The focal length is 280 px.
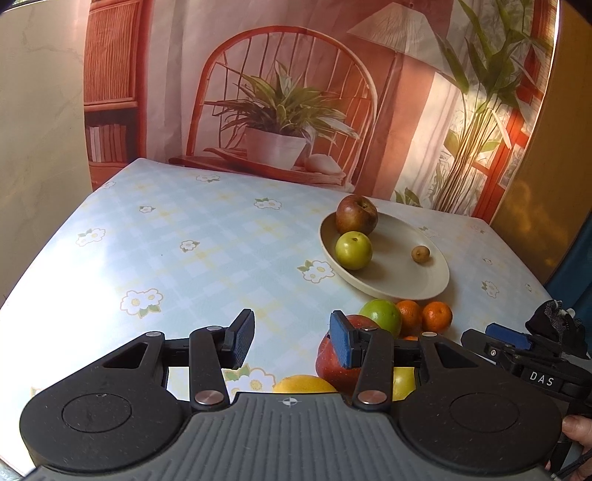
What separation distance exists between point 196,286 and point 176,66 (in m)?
0.496

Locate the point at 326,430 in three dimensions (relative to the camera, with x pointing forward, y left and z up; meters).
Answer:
(0.049, -0.007, -0.038)

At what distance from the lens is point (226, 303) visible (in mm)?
272

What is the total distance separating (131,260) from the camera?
0.288 meters

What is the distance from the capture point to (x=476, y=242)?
497 millimetres

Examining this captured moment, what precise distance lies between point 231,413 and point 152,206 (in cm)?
39.5

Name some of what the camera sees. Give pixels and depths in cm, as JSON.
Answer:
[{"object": "green apple", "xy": [353, 251], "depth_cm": 32.1}, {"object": "small brown fruit", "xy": [421, 254], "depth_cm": 37.3}, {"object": "cream plate", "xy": [403, 284], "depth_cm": 34.0}, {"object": "pale blue flowered cloth", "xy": [185, 236], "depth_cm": 34.1}, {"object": "dark red apple", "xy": [355, 214], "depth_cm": 36.1}]

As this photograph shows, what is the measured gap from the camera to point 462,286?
365 mm

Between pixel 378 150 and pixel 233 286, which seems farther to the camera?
pixel 378 150

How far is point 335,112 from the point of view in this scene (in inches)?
21.58

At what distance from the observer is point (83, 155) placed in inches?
24.73

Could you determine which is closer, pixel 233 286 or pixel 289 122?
pixel 233 286

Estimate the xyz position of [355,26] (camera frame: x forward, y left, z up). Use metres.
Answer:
(0.422, -0.134, 0.460)

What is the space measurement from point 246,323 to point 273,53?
1.819 feet

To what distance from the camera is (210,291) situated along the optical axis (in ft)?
0.919

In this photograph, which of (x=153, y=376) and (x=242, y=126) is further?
(x=242, y=126)

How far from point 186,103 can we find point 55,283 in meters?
0.474

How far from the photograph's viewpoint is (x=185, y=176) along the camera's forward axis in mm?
476
